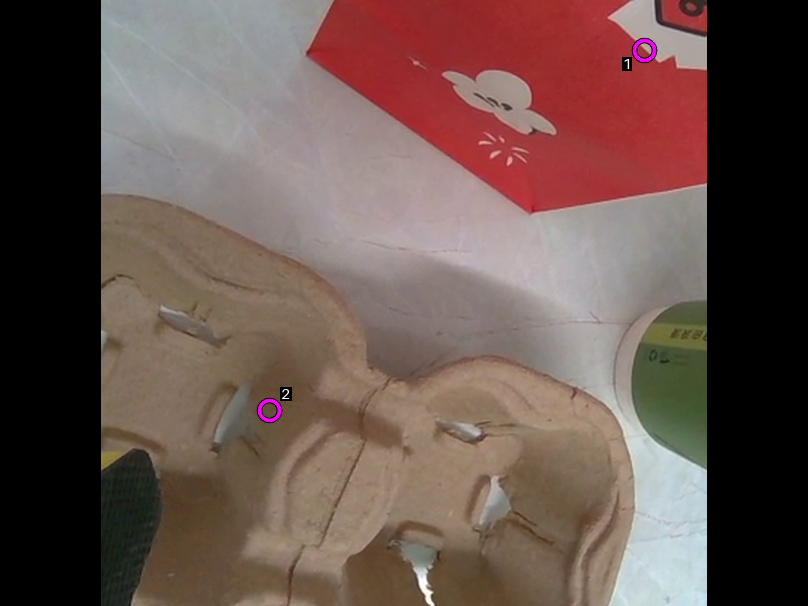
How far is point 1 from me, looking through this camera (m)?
Approx. 0.128 m
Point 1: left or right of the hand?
Right
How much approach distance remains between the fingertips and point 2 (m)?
Approx. 0.075 m
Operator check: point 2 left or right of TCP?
Left
